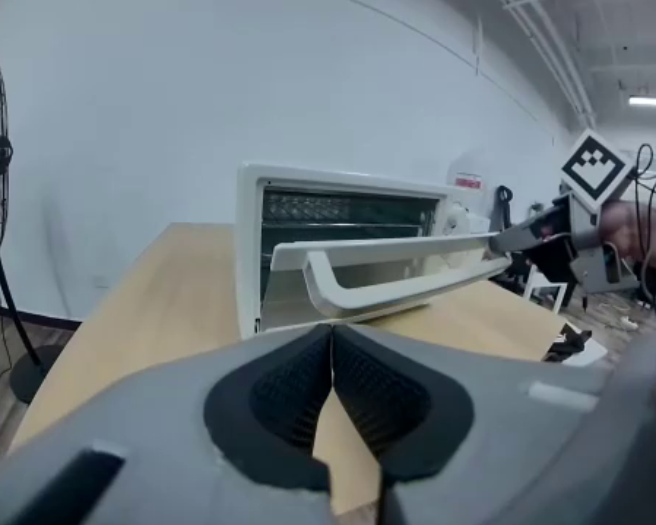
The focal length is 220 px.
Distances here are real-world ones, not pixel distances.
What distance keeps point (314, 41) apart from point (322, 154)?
2.127 ft

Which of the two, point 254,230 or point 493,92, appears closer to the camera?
point 254,230

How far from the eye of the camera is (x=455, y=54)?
3.723 ft

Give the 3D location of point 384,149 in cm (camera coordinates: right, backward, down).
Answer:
(36.2, -123.4, -69.6)

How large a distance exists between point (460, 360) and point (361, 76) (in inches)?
56.86

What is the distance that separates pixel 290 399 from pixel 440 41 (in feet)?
7.054

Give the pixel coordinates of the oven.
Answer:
(345,206)

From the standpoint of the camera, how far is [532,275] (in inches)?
35.85

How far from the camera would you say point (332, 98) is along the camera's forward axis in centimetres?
99.1

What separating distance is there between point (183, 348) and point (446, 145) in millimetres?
1885

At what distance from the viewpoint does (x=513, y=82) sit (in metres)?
1.482

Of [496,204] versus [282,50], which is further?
[496,204]

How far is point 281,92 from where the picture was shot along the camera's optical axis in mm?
887

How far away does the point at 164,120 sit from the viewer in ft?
2.437

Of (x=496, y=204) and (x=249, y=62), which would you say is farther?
(x=496, y=204)

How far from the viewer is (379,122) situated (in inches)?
45.09

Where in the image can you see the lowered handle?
(386, 293)

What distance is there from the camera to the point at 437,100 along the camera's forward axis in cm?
123.5

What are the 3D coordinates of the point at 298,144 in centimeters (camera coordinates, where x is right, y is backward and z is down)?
(-15.6, -103.2, -61.2)
